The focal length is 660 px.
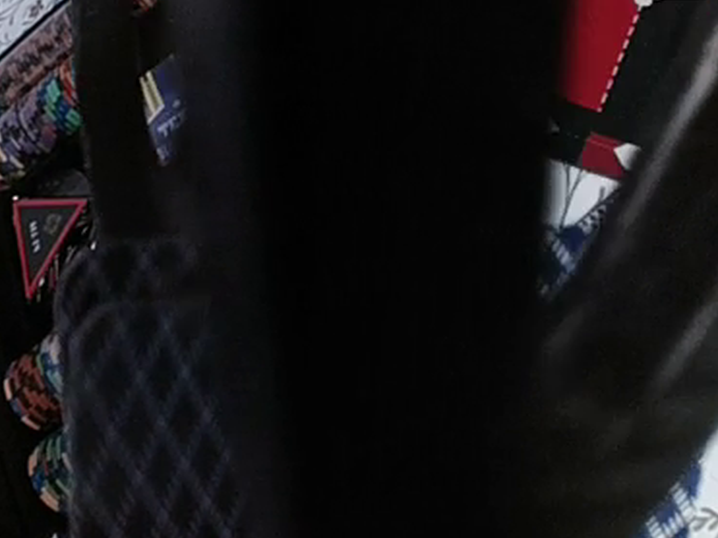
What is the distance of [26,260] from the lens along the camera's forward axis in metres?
0.329

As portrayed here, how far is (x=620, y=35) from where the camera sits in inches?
10.67

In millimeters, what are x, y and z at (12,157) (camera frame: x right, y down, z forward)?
(-198, -58, 337)

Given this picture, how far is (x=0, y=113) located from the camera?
1.148ft

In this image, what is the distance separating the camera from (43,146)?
33.8 cm

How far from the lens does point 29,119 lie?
0.330 m

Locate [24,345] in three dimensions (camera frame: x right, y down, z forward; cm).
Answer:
(-17.3, 4.2, 31.2)

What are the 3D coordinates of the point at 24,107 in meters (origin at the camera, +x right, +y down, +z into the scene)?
(-0.190, -0.085, 0.332)

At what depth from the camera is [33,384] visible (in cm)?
28.3

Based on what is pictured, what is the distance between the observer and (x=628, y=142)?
26.0 cm

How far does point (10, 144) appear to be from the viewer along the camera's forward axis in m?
0.334

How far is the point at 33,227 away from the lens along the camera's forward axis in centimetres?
33.3
